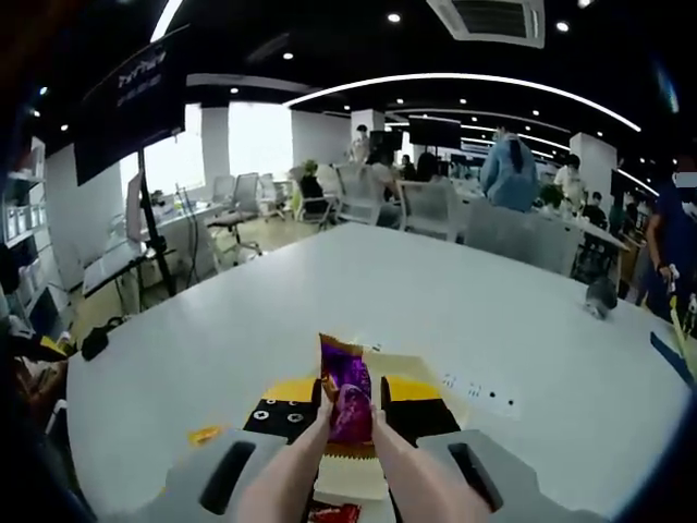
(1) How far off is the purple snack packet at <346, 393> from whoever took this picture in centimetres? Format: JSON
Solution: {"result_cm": 10.8}
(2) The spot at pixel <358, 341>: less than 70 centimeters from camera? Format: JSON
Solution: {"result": true}
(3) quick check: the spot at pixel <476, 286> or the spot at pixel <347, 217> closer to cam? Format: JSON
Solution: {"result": "spot at pixel <476, 286>"}
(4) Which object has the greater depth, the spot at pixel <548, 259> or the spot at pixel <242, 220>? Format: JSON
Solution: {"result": "spot at pixel <242, 220>"}
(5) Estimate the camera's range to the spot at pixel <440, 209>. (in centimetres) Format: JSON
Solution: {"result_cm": 157.3}
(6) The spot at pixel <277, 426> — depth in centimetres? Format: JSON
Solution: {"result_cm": 6.1}
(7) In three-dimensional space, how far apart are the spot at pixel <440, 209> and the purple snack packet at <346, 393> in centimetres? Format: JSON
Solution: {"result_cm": 168.1}
